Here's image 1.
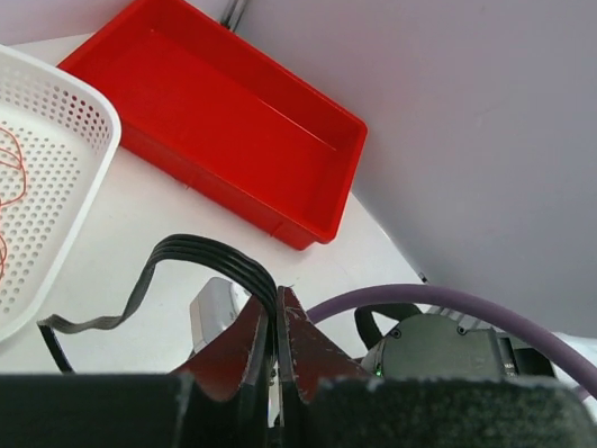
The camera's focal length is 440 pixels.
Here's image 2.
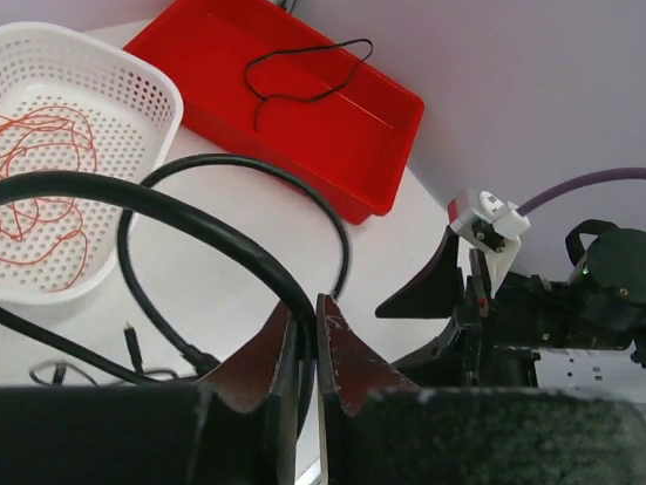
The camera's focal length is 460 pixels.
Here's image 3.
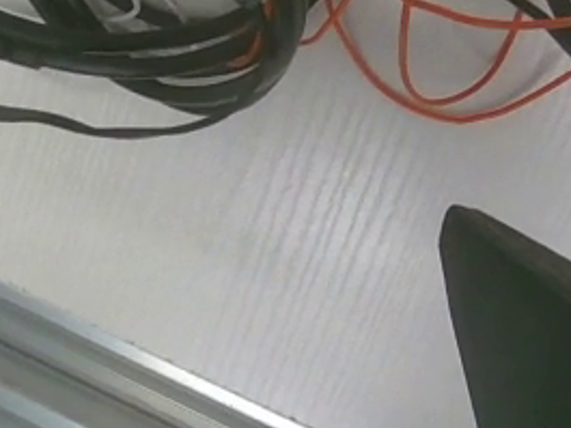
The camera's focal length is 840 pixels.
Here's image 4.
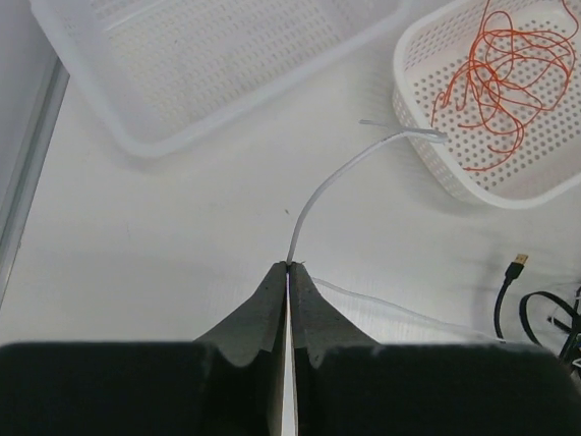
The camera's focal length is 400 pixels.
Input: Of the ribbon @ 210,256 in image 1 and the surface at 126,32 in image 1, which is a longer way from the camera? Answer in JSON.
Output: {"answer": "surface at 126,32 in image 1"}
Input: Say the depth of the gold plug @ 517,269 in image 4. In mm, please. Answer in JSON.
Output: {"answer_mm": 475}
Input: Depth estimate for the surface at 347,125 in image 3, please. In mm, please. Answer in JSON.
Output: {"answer_mm": 258}
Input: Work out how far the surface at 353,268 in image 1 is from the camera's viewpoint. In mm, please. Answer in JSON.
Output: {"answer_mm": 742}
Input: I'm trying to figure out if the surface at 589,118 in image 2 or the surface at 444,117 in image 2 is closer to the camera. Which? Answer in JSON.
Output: {"answer": "surface at 589,118 in image 2"}
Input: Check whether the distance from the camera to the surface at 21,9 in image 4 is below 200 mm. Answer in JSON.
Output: {"answer": false}
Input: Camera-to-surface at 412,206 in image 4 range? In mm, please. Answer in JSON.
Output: {"answer_mm": 494}
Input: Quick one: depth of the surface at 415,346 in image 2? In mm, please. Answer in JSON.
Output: {"answer_mm": 692}
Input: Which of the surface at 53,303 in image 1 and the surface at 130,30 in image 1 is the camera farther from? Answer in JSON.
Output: {"answer": "surface at 130,30 in image 1"}
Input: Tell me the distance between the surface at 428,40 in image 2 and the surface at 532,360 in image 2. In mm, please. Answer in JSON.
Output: {"answer_mm": 560}
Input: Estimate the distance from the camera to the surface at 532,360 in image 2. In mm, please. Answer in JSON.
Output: {"answer_mm": 542}
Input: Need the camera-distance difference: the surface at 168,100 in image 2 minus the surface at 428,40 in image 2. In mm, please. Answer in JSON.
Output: {"answer_mm": -190}
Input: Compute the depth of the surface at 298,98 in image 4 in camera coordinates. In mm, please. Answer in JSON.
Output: {"answer_mm": 516}
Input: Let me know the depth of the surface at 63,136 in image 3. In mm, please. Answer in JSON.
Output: {"answer_mm": 278}
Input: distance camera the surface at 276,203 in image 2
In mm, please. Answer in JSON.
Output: {"answer_mm": 701}
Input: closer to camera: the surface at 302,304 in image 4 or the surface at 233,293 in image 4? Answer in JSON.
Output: {"answer": "surface at 302,304 in image 4"}
